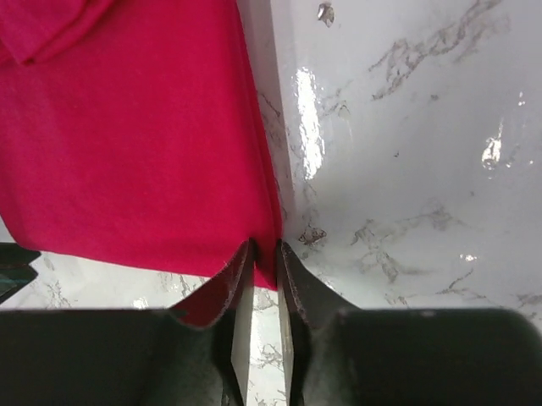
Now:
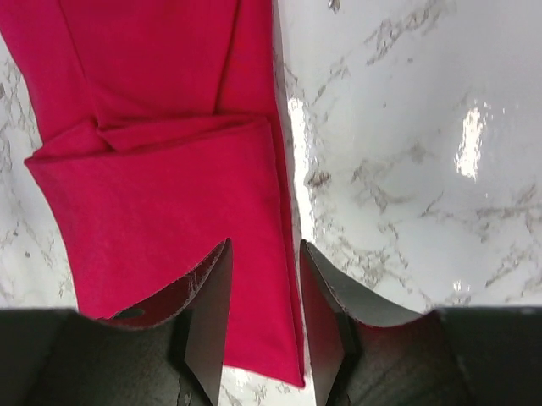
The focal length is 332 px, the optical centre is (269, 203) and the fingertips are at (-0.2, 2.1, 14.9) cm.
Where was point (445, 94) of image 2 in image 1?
[484, 146]
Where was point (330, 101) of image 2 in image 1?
[324, 145]
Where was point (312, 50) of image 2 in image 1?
[297, 76]
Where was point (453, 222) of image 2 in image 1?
[485, 303]
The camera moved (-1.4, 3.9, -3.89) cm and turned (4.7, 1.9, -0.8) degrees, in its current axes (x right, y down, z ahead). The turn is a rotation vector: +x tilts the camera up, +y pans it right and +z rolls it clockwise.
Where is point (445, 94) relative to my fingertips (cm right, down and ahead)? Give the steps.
Same point in image 1: (484, 146)
Lens distortion: small
With the camera's turn undone = (484, 146) rotated by (-4.7, -1.9, 0.8) degrees = (467, 177)
Parallax in y = 177 - 94 = 83 px
Pixels from centre = 177 - 203 = -26 px
Depth = (focal length * move down - pixels from centre * move ahead) / parallax = (332 * 3.9 - (-26) * (-3.89)) / 83 = (1294.8 - 101.14) / 83 = 1193.66 / 83 = 14.4 cm
Right of the camera ~ 7.8 cm
Down from the camera ~ -4.8 cm
From the fingertips = (right, down, depth) - fingertips = (7.8, -4.8, 14.4) - (-0.2, 2.1, 14.9) = (8.0, -6.9, -0.5) cm
Is that point where the fingertips would close? no
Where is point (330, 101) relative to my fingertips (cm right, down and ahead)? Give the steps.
Same point in image 1: (324, 145)
Lens distortion: small
With the camera's turn undone = (324, 145) rotated by (-4.7, -1.9, 0.8) degrees = (313, 174)
Parallax in y = 174 - 101 = 73 px
Pixels from centre = 174 - 203 = -29 px
Depth = (focal length * move down - pixels from centre * move ahead) / parallax = (332 * 3.9 - (-29) * (-3.89)) / 73 = (1294.8 - 112.81) / 73 = 1181.99 / 73 = 16.2 cm
Right of the camera = (x - centre x) * depth / focal length = (330 - 269) * 16.2 / 332 = 3.0 cm
Down from the camera = (y - centre y) * depth / focal length = (101 - 203) * 16.2 / 332 = -5.0 cm
From the fingertips = (right, down, depth) - fingertips = (3.0, -5.0, 16.2) - (-0.2, 2.1, 14.9) = (3.2, -7.1, 1.3) cm
Is that point where the fingertips would close? no
